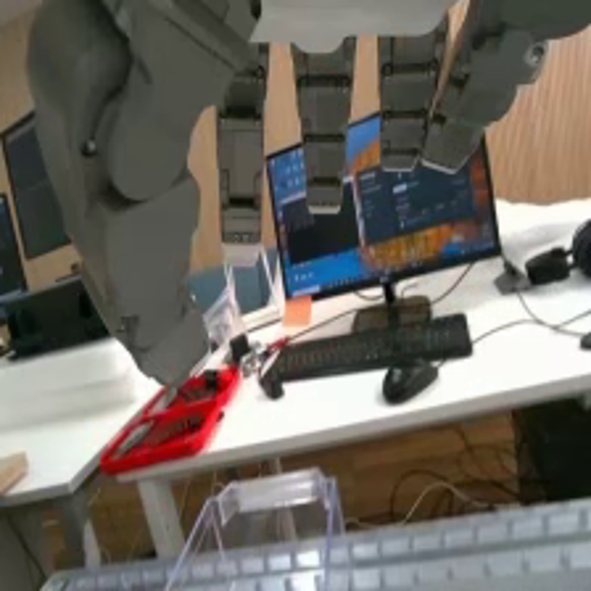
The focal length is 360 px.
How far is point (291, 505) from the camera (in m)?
0.287
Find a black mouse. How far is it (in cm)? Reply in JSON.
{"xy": [402, 383], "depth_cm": 60.0}
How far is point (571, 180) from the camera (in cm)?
218.3
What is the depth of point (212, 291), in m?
2.671
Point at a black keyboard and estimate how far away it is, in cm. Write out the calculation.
Position in the image: (447, 336)
Edge pixels: (276, 361), (469, 335)
Size in the image = √((469 - 276)² + (361 - 335)²) = 195 px
True size ≈ 43.6 cm
Depth = focal length · true size / size in the image = 360 · 43.6 / 195 = 80.5 cm
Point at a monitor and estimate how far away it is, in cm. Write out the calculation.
Position in the image: (391, 225)
Edge pixels: (276, 221), (488, 178)
Size in the image = √((488 - 276)² + (221 - 178)²) = 216 px
True size ≈ 53.6 cm
Depth = focal length · true size / size in the image = 360 · 53.6 / 216 = 89.3 cm
